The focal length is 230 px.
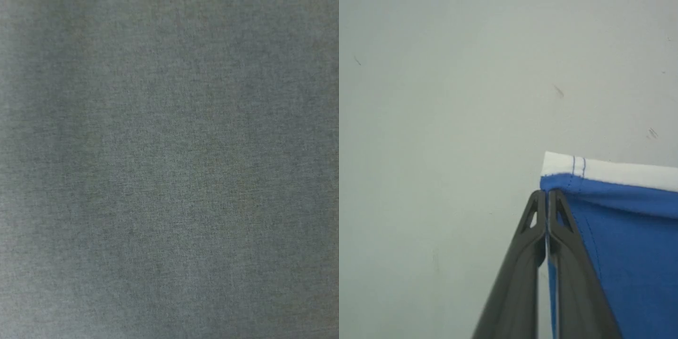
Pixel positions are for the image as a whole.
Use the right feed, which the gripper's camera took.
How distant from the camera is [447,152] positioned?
0.942 ft

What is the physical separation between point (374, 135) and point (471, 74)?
127 millimetres

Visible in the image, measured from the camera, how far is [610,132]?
264 millimetres

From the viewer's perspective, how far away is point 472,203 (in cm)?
28.7

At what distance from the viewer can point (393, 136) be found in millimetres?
283

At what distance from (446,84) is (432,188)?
0.12 metres

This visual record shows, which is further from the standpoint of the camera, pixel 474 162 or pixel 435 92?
pixel 474 162

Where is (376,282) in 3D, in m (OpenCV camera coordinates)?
(-0.159, 0.137, 0.318)

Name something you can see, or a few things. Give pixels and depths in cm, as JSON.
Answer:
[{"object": "wall", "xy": [394, 93], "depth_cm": 26.2}]

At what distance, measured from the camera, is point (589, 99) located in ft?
0.86

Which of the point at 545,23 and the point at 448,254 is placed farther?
the point at 448,254

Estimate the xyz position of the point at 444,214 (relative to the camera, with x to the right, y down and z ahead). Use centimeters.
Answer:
(-7.3, 5.3, 29.3)

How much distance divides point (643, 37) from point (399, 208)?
355mm

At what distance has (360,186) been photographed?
0.30 m

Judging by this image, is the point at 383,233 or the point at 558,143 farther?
the point at 383,233

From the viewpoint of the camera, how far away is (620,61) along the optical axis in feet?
0.84

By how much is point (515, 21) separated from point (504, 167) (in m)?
0.16

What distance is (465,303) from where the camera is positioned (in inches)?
12.37
